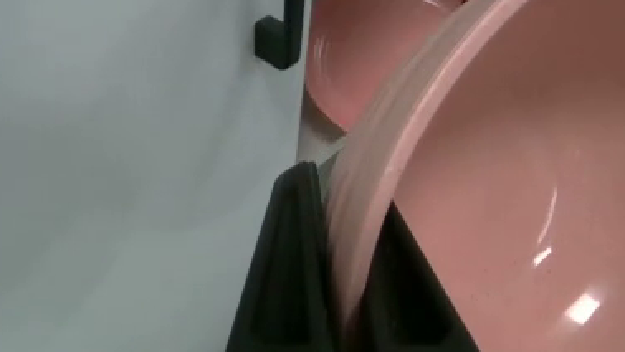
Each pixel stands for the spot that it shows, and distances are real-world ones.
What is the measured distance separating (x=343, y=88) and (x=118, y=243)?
27.6 centimetres

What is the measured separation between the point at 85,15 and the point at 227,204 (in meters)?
0.172

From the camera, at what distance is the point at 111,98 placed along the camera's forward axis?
0.714 feet

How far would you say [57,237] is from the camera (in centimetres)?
23.4

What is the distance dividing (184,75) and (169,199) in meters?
0.074

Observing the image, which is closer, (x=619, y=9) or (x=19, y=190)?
(x=619, y=9)

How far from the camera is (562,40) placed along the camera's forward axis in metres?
0.144

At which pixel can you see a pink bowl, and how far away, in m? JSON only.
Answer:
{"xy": [591, 194], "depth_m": 0.177}

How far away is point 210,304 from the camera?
40.7 centimetres

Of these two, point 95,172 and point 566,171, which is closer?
point 566,171

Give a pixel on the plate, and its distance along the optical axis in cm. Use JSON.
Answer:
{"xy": [384, 37], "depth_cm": 51.0}

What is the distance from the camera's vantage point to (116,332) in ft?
1.038

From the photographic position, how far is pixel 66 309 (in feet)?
0.873

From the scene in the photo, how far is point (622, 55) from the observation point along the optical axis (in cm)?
15.2

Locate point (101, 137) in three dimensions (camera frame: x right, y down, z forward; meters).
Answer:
(-0.089, -0.016, 0.225)

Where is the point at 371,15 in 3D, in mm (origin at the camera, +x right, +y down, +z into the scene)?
(53, -145, 504)

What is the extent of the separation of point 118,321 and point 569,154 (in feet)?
0.845

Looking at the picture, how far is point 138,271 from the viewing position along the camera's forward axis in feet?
0.987
